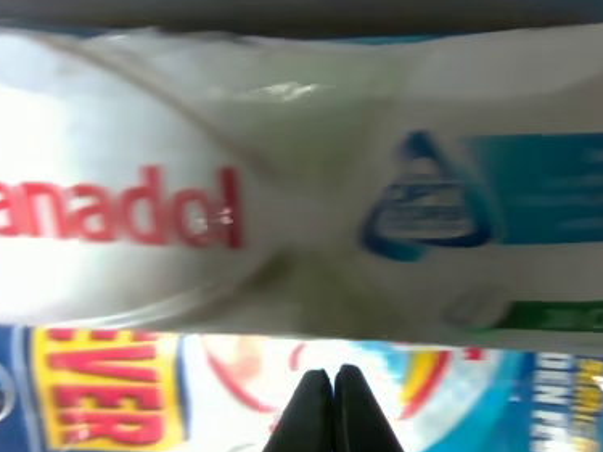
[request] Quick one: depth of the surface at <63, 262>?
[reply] ~8.3 centimeters
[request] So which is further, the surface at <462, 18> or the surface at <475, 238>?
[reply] The surface at <462, 18>
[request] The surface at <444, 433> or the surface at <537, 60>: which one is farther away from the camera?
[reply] The surface at <444, 433>
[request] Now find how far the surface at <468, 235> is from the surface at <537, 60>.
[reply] ~2.6 centimeters
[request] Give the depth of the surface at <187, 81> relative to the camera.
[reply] ~7.5 centimeters
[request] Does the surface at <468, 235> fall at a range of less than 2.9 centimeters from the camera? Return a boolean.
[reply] False
